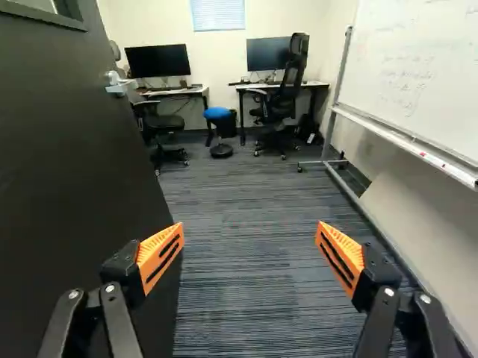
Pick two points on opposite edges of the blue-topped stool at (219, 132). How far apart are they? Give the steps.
Real size ≈ 61.1 cm
Edge pixels: (219, 107), (219, 157)
Apparent size = 157 - 107 = 50 px
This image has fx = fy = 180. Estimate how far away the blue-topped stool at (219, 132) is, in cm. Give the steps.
Distance from the camera = focal length · real size / apparent size = 180 · 61.1 / 50 = 220.0 cm
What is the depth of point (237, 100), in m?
2.884
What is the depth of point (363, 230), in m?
1.281
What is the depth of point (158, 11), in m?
2.257
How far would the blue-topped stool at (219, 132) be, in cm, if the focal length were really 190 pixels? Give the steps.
Distance from the camera = focal length · real size / apparent size = 190 · 61.1 / 50 = 232.2 cm
